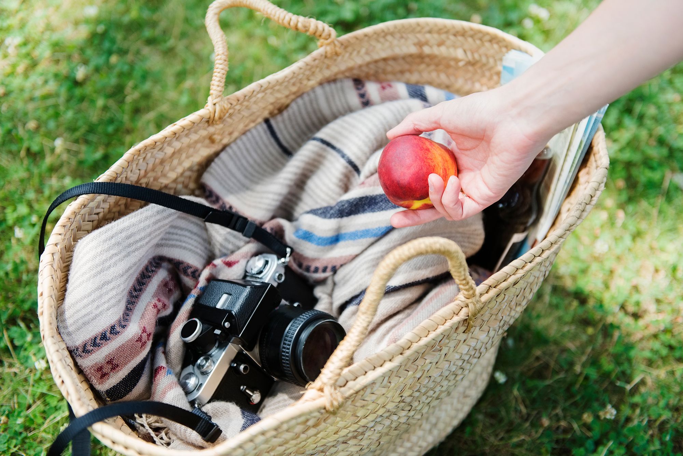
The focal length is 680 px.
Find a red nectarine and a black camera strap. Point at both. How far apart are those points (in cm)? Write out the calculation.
Red nectarine: pixel (413, 169), depth ≈ 56.6 cm
Black camera strap: pixel (173, 205), depth ≈ 60.8 cm
Offset across the image ≈ 21.2 cm
Depth offset = 60.8 - 56.6 = 4.2 cm
Straight-line distance = √(offset across the image² + depth offset²) = √(21.2² + 4.2²) = 21.6 cm
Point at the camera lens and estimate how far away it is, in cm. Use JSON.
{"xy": [297, 343], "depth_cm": 54.6}
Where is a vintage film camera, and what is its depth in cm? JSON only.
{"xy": [254, 336], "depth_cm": 58.2}
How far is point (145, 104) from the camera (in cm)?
88.6
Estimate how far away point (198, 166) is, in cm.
67.9
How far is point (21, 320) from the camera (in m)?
0.723
